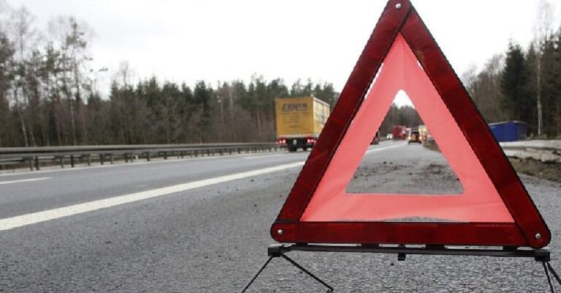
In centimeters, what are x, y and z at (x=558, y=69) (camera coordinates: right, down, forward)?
(3186, -888, 4922)

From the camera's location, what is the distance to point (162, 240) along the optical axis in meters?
3.48

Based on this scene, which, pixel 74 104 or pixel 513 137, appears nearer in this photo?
pixel 513 137

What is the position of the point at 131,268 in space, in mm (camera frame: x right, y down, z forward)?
(-939, 770, 2711)

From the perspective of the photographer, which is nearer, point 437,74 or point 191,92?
point 437,74

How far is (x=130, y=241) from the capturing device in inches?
137

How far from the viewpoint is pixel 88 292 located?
2.27 m

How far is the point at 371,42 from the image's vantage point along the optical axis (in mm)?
1955

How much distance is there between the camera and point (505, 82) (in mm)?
64562

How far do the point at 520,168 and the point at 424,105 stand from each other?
8.64m

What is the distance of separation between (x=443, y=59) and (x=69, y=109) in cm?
5295

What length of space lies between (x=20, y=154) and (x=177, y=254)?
47.9 ft

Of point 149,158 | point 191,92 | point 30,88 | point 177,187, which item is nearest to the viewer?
point 177,187

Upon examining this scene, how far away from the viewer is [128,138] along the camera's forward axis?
5856 centimetres

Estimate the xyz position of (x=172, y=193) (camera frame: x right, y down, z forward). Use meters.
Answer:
(-1.65, 0.71, 6.55)

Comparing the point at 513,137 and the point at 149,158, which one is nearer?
the point at 149,158

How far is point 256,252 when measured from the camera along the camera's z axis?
3055 mm

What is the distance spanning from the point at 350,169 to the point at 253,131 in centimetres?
7310

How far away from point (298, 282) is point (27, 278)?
161 cm

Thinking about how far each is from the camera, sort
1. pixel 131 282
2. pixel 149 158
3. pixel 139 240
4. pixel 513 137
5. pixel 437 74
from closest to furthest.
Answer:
pixel 437 74
pixel 131 282
pixel 139 240
pixel 149 158
pixel 513 137

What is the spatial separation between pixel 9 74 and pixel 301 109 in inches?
1034

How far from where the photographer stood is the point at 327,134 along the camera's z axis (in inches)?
77.0

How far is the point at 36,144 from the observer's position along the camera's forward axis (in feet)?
168
